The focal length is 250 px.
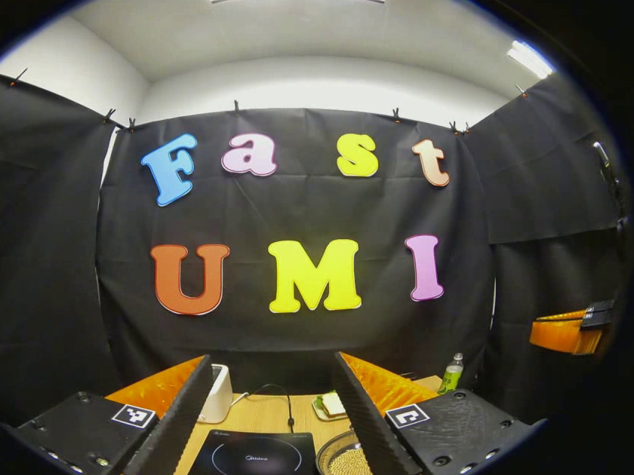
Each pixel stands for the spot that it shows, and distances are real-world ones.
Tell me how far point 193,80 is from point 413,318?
81.61 inches

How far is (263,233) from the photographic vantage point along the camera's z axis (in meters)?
0.836

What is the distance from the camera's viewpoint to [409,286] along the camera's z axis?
871 millimetres

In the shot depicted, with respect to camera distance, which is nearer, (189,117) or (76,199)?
(76,199)

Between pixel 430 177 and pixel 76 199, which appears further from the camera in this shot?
pixel 430 177

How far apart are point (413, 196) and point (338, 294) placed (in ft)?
1.794

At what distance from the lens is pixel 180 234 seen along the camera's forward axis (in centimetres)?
77.7

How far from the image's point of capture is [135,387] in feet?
0.220

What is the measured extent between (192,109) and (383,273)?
1.381 m

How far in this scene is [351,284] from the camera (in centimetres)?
85.4

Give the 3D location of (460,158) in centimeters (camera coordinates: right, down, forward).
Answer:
(72.7, -45.1, 99.0)

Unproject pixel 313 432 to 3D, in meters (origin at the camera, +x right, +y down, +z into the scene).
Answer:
(0.023, 0.598, 0.451)

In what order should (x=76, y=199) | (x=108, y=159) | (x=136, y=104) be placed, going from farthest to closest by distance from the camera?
(x=136, y=104) → (x=108, y=159) → (x=76, y=199)

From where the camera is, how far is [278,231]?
0.848m

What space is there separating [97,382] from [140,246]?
2.192ft

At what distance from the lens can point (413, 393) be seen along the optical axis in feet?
0.272

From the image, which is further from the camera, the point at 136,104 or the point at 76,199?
the point at 136,104

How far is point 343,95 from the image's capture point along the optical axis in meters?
1.147

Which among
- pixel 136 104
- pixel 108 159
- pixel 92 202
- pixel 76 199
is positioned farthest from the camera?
pixel 136 104

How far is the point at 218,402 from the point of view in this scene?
45.3cm

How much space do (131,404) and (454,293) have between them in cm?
105.7

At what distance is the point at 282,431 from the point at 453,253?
3.160ft

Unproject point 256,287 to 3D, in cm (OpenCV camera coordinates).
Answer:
(-20.4, 19.6, 79.1)
